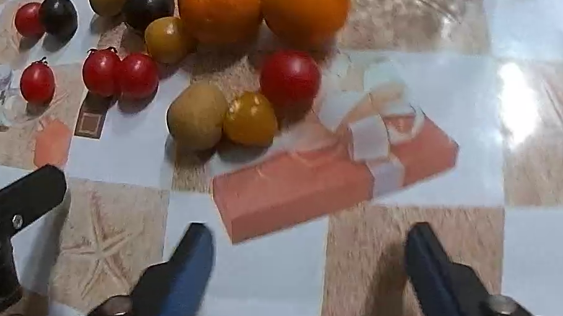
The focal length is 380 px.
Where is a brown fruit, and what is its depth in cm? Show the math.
Location: (195, 118)
Opposite edges: (189, 148), (202, 81)
Apparent span = sqrt((202 - 189)^2 + (148 - 81)^2) = 68 px
Physical span: about 2.6 cm
Depth = focal length * physical span / apparent span = 380 * 2.6 / 68 = 14.5 cm
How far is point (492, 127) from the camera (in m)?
0.14
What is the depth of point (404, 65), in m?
0.15
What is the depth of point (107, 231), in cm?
14.8
